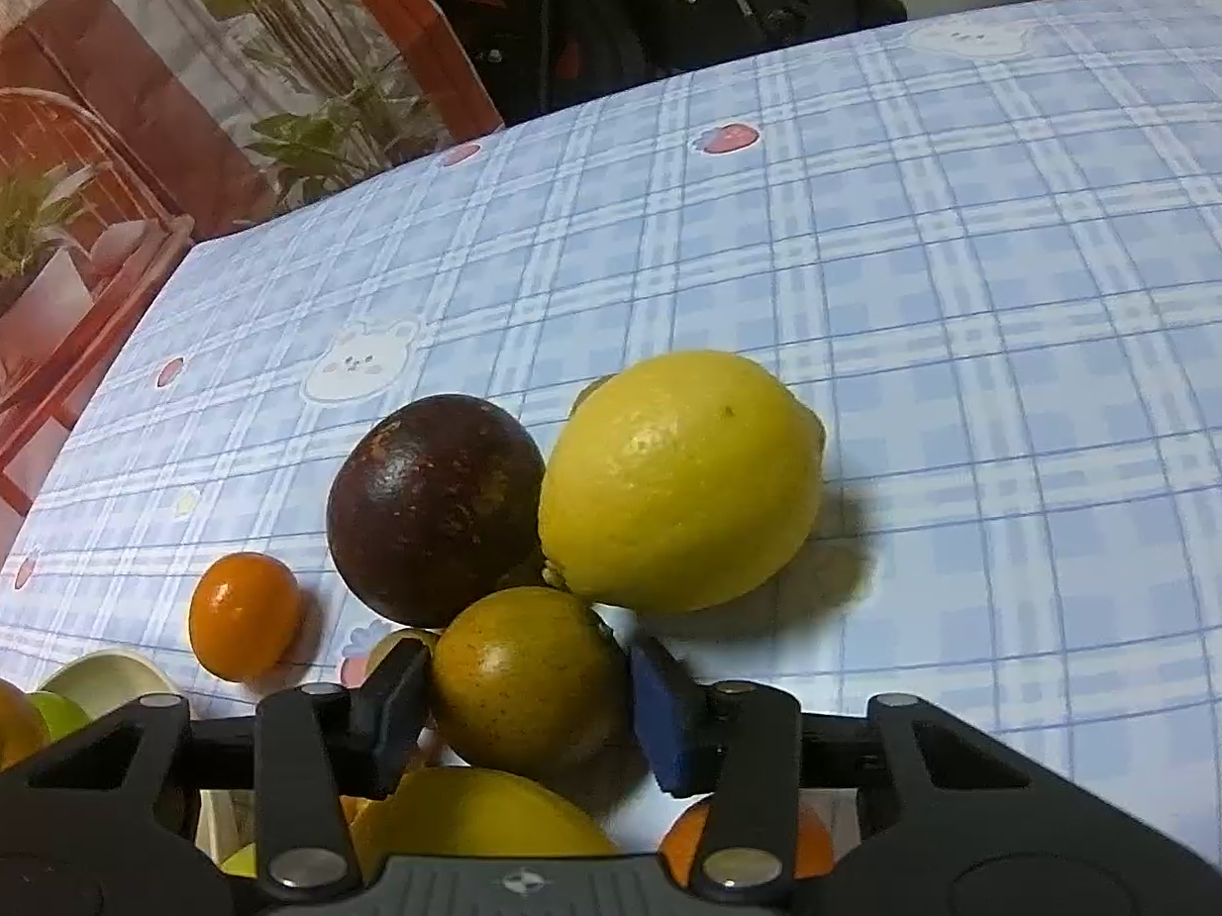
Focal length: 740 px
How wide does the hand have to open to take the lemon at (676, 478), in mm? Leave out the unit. 61
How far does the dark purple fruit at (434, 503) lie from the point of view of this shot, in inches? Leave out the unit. 6.7
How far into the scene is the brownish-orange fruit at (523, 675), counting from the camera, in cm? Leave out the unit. 12.7
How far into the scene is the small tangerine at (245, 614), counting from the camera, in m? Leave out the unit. 0.217
